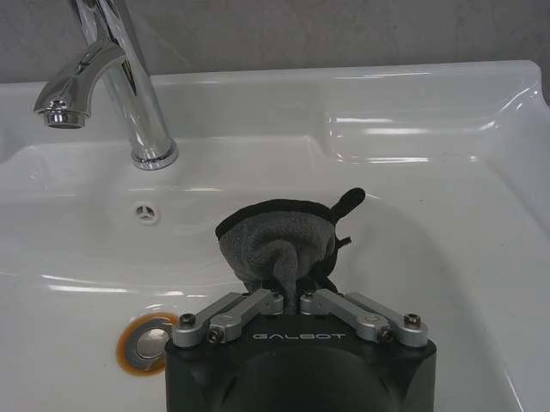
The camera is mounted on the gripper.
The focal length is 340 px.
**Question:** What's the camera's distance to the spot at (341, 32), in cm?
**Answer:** 34.6 centimetres

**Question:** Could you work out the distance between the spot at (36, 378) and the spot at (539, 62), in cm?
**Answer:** 62.2 centimetres

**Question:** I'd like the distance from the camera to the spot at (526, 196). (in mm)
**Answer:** 285 millimetres

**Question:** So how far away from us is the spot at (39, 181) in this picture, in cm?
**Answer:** 36.0 centimetres

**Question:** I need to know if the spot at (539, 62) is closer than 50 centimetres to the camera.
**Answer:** yes

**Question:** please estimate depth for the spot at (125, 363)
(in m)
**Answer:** 0.336 metres

